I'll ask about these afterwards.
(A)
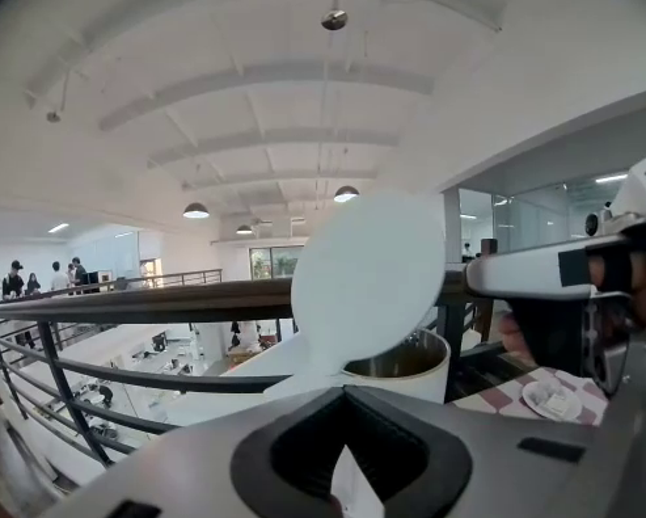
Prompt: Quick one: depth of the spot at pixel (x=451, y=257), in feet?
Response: It's 9.7 feet away.

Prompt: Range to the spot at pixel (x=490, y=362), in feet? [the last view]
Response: 5.1 feet from the camera.

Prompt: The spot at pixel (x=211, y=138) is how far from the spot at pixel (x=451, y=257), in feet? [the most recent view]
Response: I get 16.7 feet.

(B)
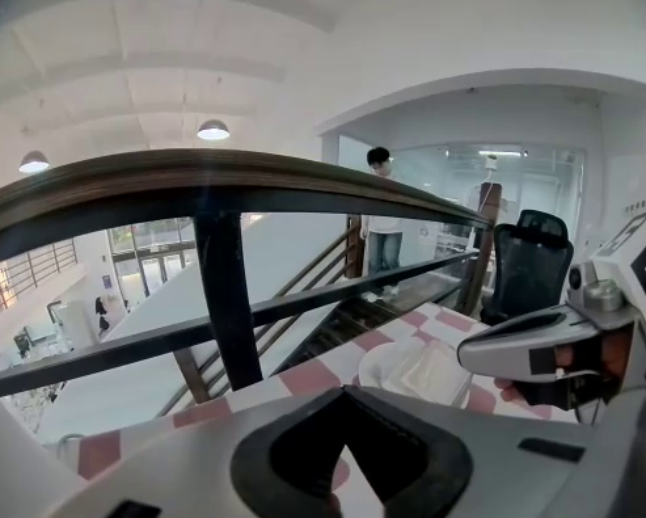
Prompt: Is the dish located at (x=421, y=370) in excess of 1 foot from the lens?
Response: no

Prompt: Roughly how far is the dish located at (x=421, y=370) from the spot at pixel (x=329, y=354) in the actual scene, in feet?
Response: About 0.5 feet, straight-line.

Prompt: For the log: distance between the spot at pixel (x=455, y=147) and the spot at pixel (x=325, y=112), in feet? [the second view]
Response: That's roughly 7.5 feet.

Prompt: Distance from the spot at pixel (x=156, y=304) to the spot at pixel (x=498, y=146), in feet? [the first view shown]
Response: It's about 9.0 feet.

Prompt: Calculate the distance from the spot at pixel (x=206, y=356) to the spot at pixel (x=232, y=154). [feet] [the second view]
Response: Roughly 6.5 feet.

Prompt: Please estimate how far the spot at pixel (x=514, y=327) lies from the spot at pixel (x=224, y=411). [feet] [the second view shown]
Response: Around 1.0 feet, point to point.

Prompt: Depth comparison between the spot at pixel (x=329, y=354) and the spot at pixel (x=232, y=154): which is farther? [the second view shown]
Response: The farther one is the spot at pixel (x=329, y=354).

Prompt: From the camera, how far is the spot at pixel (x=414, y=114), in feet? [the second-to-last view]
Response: About 10.0 feet.

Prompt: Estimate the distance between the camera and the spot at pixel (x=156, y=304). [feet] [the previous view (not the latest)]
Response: 1.1 feet, roughly.

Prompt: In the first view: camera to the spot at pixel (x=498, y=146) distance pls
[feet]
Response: 4.9 feet or so.

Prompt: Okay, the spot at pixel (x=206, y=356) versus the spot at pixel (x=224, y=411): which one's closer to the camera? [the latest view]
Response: The spot at pixel (x=224, y=411) is nearer.

